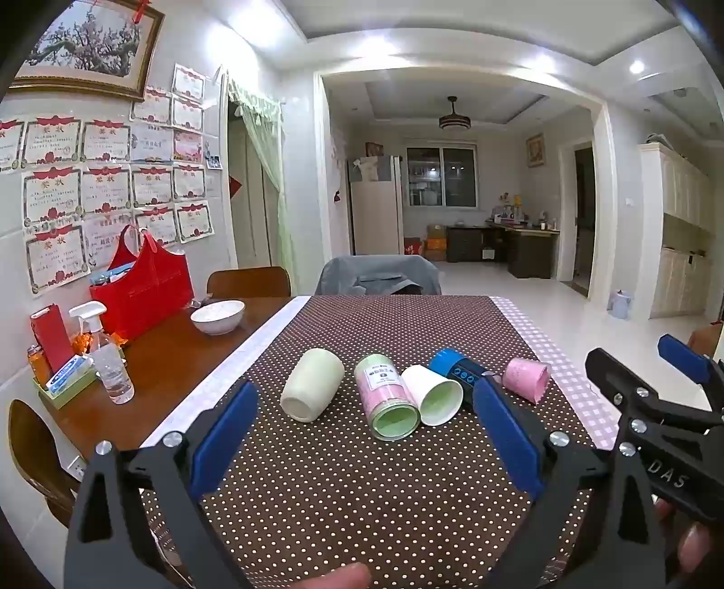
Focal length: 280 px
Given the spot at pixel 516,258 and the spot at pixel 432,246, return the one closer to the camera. spot at pixel 516,258
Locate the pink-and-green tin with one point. 386,399
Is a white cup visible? yes
